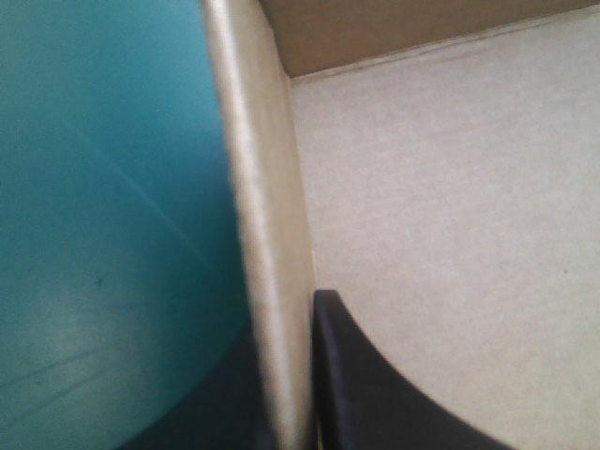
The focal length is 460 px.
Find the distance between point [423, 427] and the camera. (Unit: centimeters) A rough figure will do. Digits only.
6
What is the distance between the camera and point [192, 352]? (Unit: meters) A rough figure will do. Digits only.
0.18
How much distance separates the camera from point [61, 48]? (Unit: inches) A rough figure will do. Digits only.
7
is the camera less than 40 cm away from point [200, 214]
Yes.
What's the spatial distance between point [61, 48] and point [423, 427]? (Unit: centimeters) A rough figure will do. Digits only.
18
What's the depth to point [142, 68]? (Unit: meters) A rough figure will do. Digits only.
0.18
